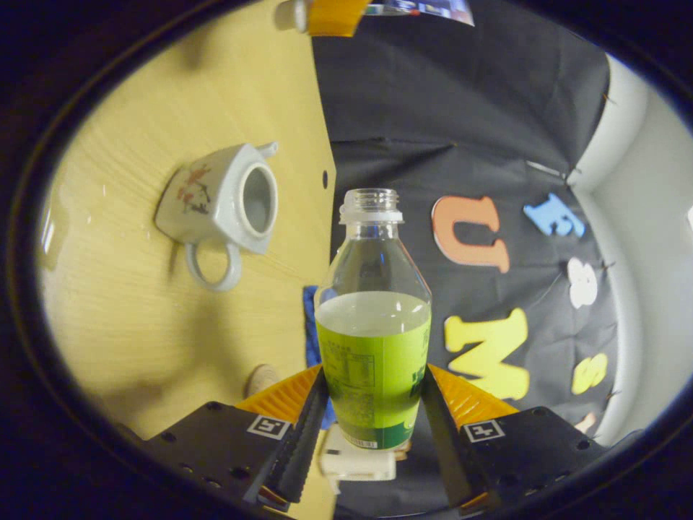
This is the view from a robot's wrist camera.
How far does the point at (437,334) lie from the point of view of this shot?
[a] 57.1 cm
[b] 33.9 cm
[a]
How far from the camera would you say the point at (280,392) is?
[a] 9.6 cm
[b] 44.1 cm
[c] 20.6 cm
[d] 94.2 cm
[a]
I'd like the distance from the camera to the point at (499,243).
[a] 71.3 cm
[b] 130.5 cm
[a]
